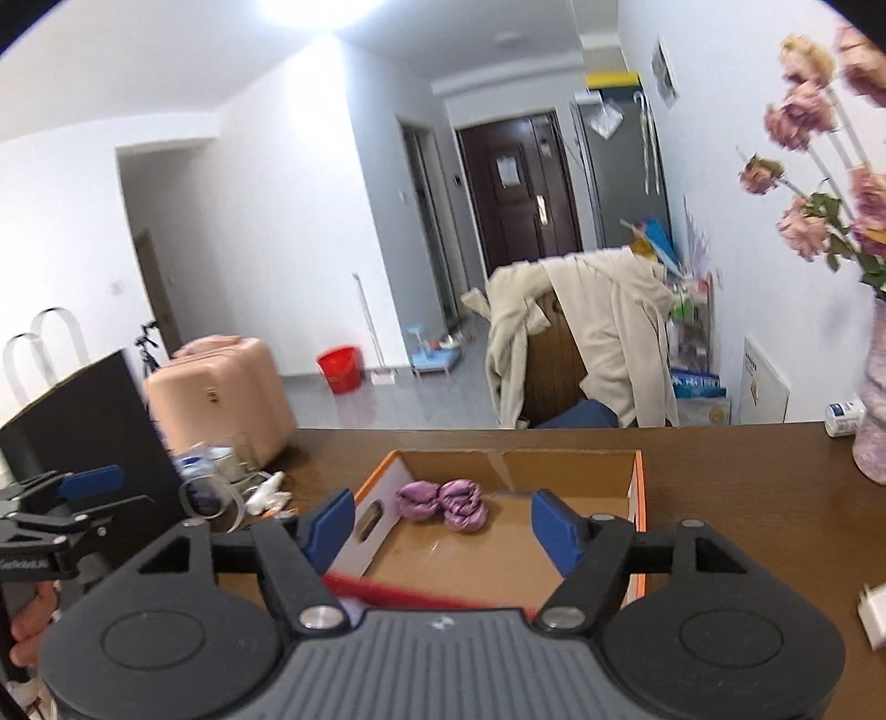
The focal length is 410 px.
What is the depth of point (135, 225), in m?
3.346
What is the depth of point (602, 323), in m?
1.013
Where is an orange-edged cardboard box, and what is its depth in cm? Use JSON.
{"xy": [499, 566], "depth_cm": 42.6}
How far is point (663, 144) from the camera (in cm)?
197.7
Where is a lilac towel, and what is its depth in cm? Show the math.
Pixel: (463, 506)
Edge pixels: (456, 479), (470, 532)
Size in pixels = √((470 − 456)² + (532 − 479)²) = 55 px
Physical size ≈ 6.7 cm
Distance from the camera = focal length × physical size / size in pixels = 410 × 6.7 / 55 = 49.9 cm
